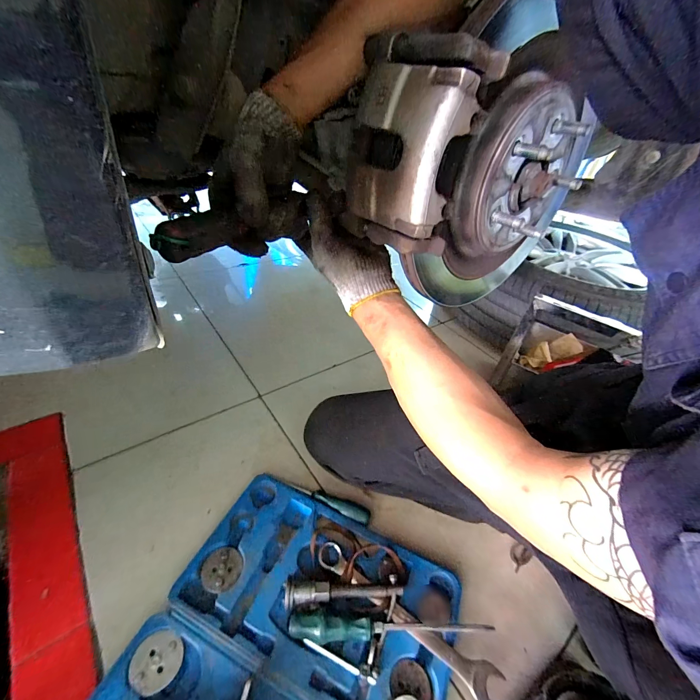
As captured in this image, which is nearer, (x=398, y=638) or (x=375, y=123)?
(x=375, y=123)

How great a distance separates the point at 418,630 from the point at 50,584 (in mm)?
471

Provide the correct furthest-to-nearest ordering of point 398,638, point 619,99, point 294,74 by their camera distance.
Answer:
point 398,638
point 294,74
point 619,99

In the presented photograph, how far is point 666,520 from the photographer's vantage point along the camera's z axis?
0.123 metres

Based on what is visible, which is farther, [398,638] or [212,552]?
[212,552]

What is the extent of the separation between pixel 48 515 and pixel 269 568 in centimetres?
33.0

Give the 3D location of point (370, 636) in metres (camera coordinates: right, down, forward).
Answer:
(0.024, 0.338, 0.388)

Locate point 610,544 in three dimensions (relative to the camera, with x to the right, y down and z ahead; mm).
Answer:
(133, 100, 168)

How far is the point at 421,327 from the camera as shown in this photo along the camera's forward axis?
0.329 meters

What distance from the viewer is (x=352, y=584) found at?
0.428 meters

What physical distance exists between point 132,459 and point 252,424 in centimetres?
19.8

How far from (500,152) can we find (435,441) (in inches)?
10.76

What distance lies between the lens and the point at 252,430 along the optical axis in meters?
0.617

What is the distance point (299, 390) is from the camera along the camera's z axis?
2.331 ft

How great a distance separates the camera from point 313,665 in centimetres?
37.7

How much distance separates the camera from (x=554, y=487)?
0.203m

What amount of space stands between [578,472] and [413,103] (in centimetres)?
27.9

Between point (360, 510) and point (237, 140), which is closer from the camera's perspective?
point (237, 140)

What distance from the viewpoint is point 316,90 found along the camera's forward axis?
0.306 meters

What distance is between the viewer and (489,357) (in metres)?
0.890

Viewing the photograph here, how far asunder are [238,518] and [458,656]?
1.081ft

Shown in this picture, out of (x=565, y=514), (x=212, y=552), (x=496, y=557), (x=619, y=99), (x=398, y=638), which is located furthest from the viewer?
(x=496, y=557)

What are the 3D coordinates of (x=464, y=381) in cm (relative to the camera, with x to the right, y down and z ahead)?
(10.3, 2.8, 29.6)
